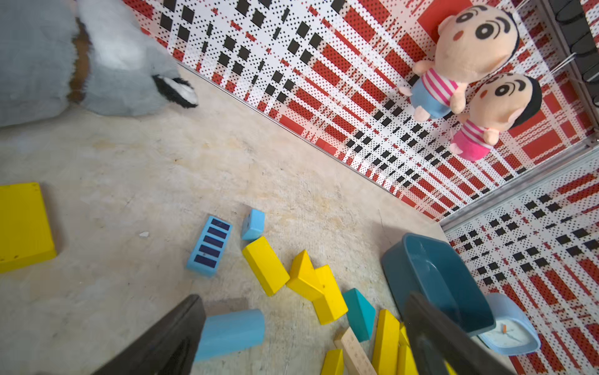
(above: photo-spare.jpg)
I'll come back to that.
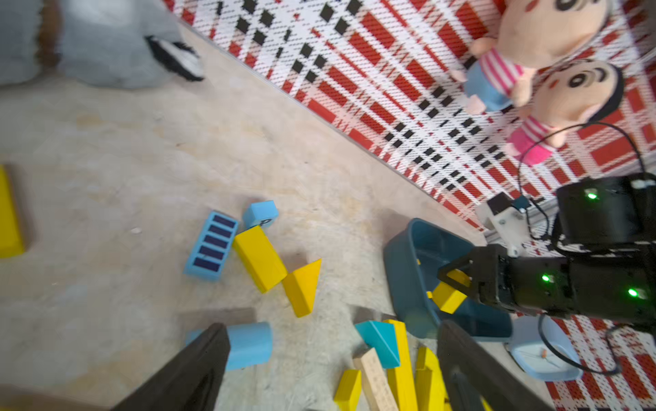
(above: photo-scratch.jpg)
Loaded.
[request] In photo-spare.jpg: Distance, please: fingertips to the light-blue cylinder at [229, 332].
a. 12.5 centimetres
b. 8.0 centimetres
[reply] a. 12.5 centimetres
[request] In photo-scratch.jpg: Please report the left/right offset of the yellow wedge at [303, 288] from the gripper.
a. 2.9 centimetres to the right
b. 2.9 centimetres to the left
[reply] b. 2.9 centimetres to the left
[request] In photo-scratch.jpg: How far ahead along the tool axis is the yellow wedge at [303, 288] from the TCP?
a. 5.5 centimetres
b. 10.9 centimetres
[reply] b. 10.9 centimetres
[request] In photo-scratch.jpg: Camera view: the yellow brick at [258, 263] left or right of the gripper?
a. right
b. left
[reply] b. left
